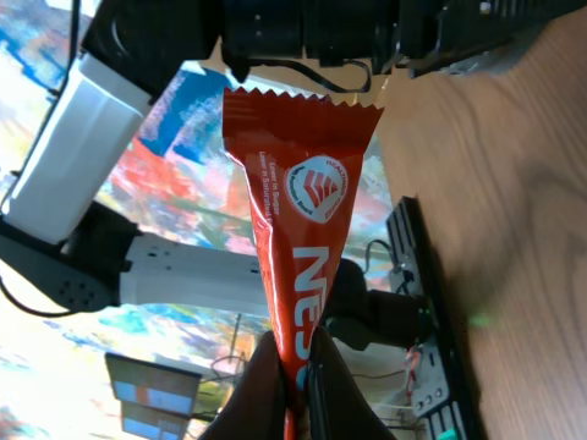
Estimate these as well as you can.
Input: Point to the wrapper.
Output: <300, 208>
